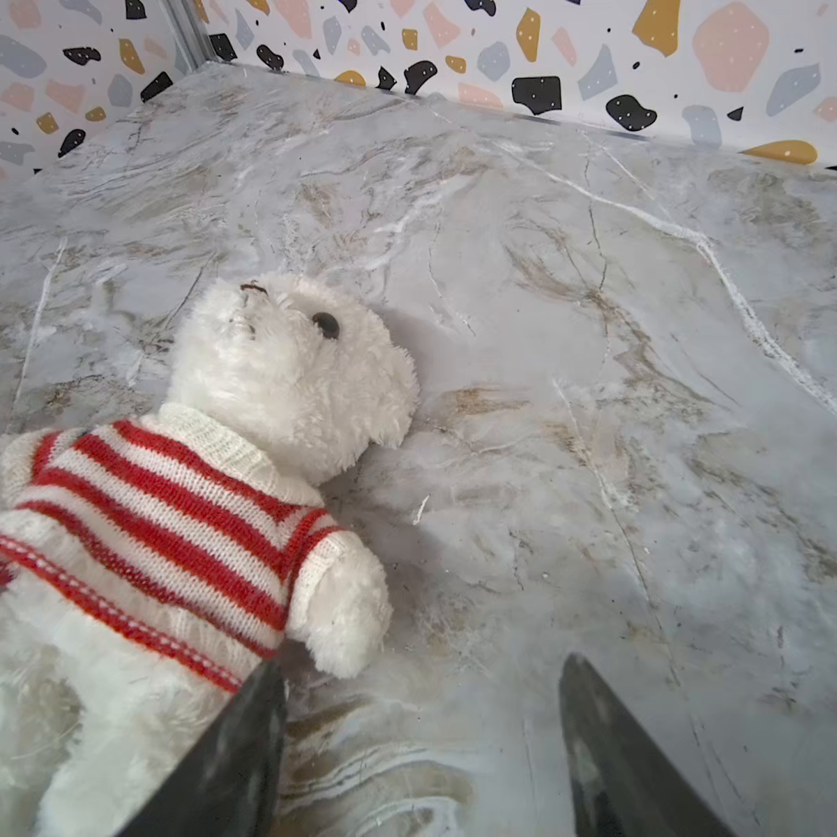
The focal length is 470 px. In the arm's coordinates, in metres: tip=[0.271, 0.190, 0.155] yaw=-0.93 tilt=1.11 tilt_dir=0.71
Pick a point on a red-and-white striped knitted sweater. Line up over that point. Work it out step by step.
Red-and-white striped knitted sweater: at (156, 518)
Spot straight below the gripper: (462, 740)
Offset right in the image ≈ -0.109 m
Offset up in the image ≈ 0.064 m
Image right, in the arm's axes = (cos(yaw), sin(yaw)) = (cos(-0.93), sin(-0.93)) = (0.598, -0.802)
Image up, in the arm's axes = (-sin(yaw), cos(yaw)) = (0.802, 0.598)
Move = offset right × image right + offset up × image up = -0.109 × (0.598, -0.802) + 0.064 × (0.802, 0.598) = (-0.014, 0.126) m
Goal = tip + move = (0.271, 0.190) + (-0.014, 0.126) = (0.257, 0.316) m
Length of the move = √((-0.014)² + 0.126²) = 0.127 m
Lined up to begin with (within 0.02 m)? 0.127 ≥ 0.02, so no
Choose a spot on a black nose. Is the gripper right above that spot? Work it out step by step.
Black nose: at (323, 318)
Spot straight below the gripper: (462, 740)
Offset right in the image ≈ -0.056 m
Offset up in the image ≈ 0.167 m
Image right, in the arm's axes = (cos(yaw), sin(yaw)) = (cos(-0.93), sin(-0.93)) = (0.598, -0.802)
Image up, in the arm's axes = (-sin(yaw), cos(yaw)) = (0.802, 0.598)
Move = offset right × image right + offset up × image up = -0.056 × (0.598, -0.802) + 0.167 × (0.802, 0.598) = (0.100, 0.145) m
Goal = tip + move = (0.271, 0.190) + (0.100, 0.145) = (0.371, 0.335) m
Length of the move = √(0.100² + 0.145²) = 0.176 m
Lined up (within 0.02 m)? 0.176 ≥ 0.02, so no
